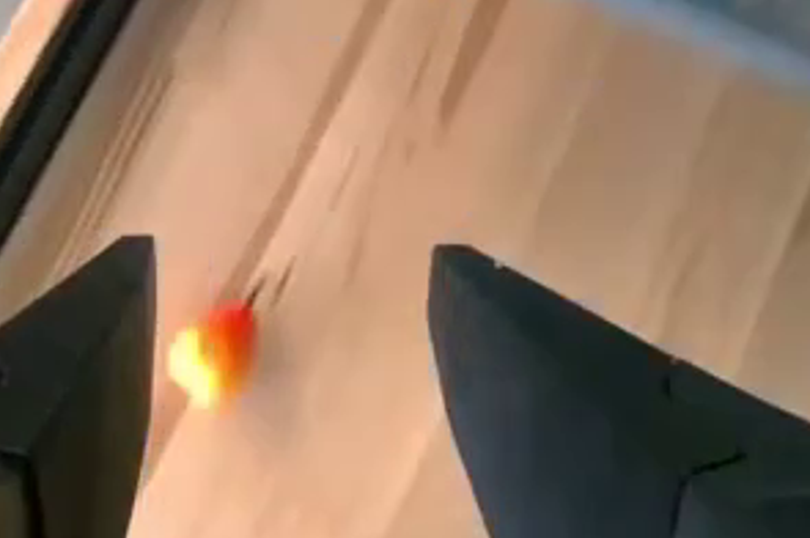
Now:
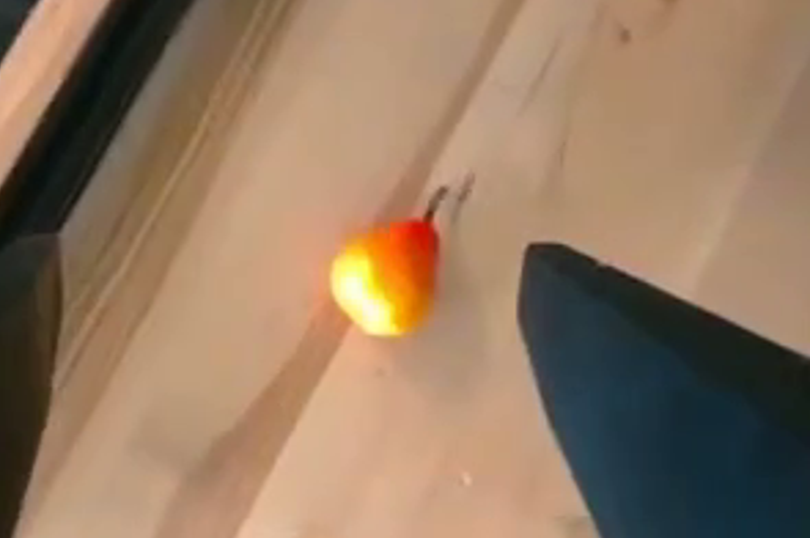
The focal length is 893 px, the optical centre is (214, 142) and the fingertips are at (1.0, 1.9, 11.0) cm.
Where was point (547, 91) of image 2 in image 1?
[349, 196]
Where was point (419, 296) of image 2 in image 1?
[238, 373]
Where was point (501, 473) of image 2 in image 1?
[319, 509]
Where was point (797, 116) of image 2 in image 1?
[551, 208]
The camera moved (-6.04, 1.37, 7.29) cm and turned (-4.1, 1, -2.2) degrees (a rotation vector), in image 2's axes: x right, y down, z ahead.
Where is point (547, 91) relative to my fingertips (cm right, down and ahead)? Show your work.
Same point in image 1: (349, 196)
Lens distortion: small
Without the rotation = (349, 196) rotated by (4.1, -1, 2.2) degrees = (332, 137)
Parallax in x = 332 − 547 = -215 px
Pixels from centre = 332 − 214 = 118 px
Depth = (focal length × move right − pixels from centre × move ahead) / parallax = (893 × (-6.04) − 118 × 7.29) / (-215) = (-5393.72 − 860.22) / (-215) = -6253.94 / (-215) = 29.1 cm
Right of the camera = (x − centre x) × depth / focal length = (547 − 214) × 29.1 / 893 = 10.9 cm
Down from the camera = (y − centre y) × depth / focal length = (91 − 142) × 29.1 / 893 = -1.7 cm
From the fingertips = (right, down, depth) − fingertips = (10.9, -1.7, 29.1) − (1.0, 1.9, 11.0) = (9.9, -3.6, 18.1) cm
If I closed now, would that point be between the fingertips? no
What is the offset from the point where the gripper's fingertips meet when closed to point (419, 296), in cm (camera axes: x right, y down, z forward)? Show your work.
Same point in image 1: (238, 373)
Lens distortion: small
Without the rotation = (238, 373) rotated by (4.1, -1, 2.2) degrees = (215, 306)
Parallax in x = 215 − 419 = -204 px
Pixels from centre = 215 − 214 = 1 px
Depth = (focal length × move right − pixels from centre × move ahead) / parallax = (893 × (-6.04) − 1 × 7.29) / (-204) = (-5393.72 − 7.29) / (-204) = -5401.01 / (-204) = 26.5 cm
Right of the camera = (x − centre x) × depth / focal length = (419 − 214) × 26.5 / 893 = 6.1 cm
Down from the camera = (y − centre y) × depth / focal length = (296 − 142) × 26.5 / 893 = 4.6 cm
From the fingertips = (right, down, depth) − fingertips = (6.1, 4.6, 26.5) − (1.0, 1.9, 11.0) = (5.1, 2.7, 15.5) cm
If I closed now, would that point be between the fingertips? no
